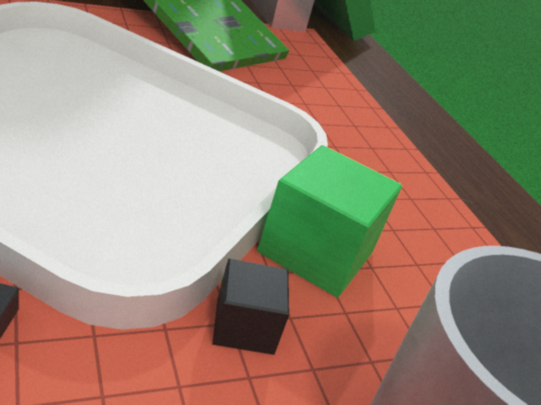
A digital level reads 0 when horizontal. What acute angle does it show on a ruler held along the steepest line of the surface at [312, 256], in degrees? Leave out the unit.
90
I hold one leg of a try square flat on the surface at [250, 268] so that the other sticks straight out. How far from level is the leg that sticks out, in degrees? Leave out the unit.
90
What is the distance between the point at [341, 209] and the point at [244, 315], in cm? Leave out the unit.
7.6
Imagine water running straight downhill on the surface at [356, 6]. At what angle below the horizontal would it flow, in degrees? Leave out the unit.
90
